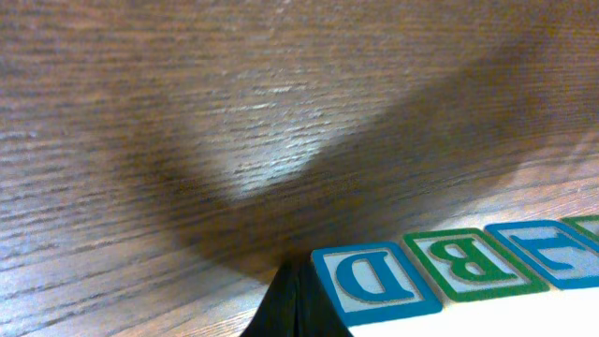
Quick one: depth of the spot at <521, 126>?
The spot at <521, 126> has a depth from the camera of 127 millimetres.

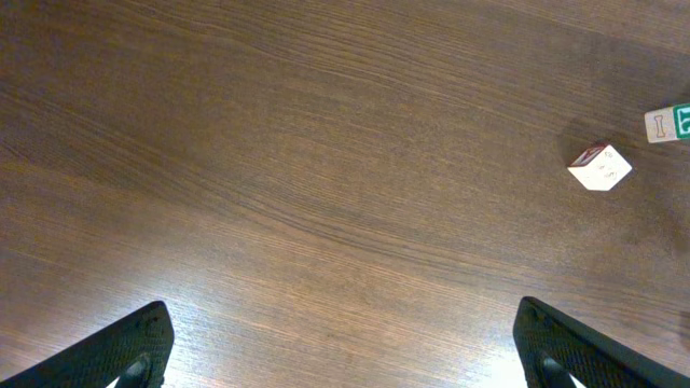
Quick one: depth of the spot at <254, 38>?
The spot at <254, 38> has a depth from the camera of 354 millimetres.

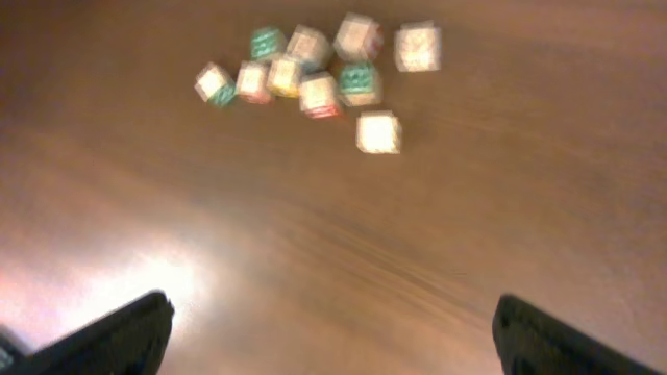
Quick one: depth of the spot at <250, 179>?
The spot at <250, 179> has a depth from the camera of 401 millimetres.

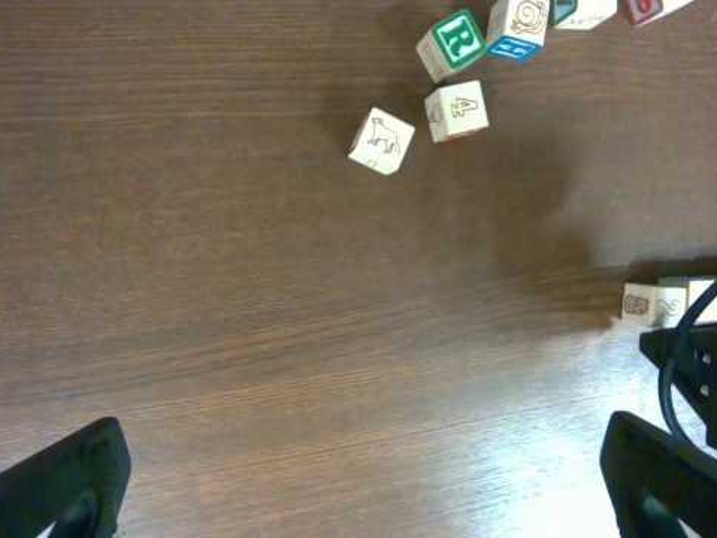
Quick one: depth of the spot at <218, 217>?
The spot at <218, 217> has a depth from the camera of 318 millimetres.

